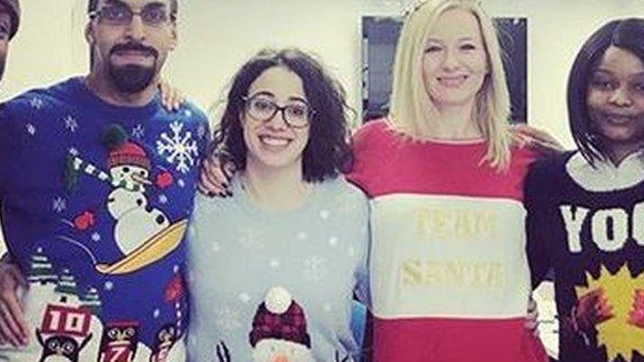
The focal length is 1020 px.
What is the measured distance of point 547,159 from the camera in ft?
7.62

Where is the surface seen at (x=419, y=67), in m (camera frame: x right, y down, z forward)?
(0.22, -0.26, 2.36)

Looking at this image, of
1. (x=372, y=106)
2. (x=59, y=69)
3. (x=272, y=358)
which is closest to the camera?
(x=272, y=358)

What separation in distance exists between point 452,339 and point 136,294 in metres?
0.69

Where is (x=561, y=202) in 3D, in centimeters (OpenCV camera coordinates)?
(52, 5, 221)

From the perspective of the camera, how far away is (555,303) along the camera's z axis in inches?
89.4

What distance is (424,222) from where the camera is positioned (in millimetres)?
2245

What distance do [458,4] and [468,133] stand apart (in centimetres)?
30

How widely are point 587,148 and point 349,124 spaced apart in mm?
536

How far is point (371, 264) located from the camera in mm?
2257

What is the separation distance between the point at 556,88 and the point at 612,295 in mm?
6496

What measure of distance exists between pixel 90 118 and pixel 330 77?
52 cm

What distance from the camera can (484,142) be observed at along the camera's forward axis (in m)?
2.34

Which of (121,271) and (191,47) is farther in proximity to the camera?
(191,47)

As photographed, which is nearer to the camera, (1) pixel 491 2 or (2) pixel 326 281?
(2) pixel 326 281

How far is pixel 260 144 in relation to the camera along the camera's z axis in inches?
85.6

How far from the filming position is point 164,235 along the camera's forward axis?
6.98 feet

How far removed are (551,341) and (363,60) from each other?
477cm

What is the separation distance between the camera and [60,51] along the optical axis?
4.23 meters

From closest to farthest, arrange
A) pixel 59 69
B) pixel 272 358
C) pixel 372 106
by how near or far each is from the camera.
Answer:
pixel 272 358 < pixel 59 69 < pixel 372 106

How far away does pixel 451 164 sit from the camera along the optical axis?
2299 millimetres

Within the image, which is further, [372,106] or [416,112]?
[372,106]

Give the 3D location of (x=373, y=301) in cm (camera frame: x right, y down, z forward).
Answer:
(12, 27, 228)
